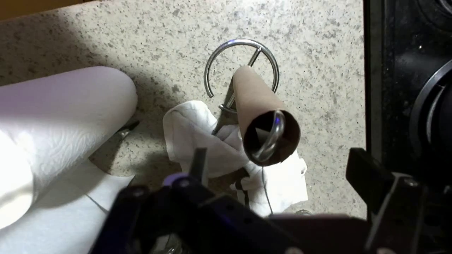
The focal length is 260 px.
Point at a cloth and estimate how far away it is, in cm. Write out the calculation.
Position in the image: (272, 189)
Opposite edges: (162, 123), (307, 198)
Apparent size = √((307 - 162)² + (198 - 123)²) = 163 px
Physical size ≈ 33.2 cm
Depth = focal length · physical size / apparent size = 260 · 33.2 / 163 = 53.0 cm
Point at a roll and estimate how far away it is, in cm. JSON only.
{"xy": [65, 109], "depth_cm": 27.8}
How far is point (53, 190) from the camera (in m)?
0.41
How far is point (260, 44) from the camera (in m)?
0.44
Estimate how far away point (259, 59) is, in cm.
45.5
